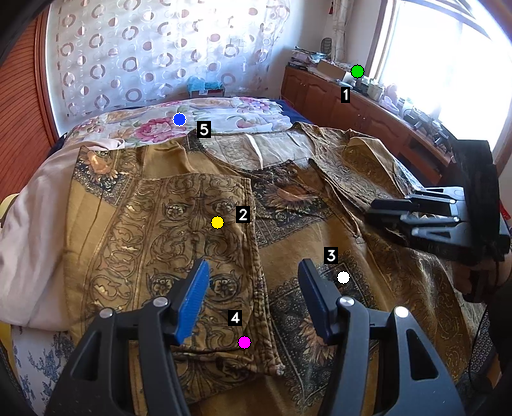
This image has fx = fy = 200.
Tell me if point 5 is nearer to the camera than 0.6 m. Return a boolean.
False
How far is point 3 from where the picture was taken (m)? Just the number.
0.145
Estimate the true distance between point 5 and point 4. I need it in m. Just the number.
1.044
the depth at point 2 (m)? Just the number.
0.164
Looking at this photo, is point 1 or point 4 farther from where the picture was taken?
point 1
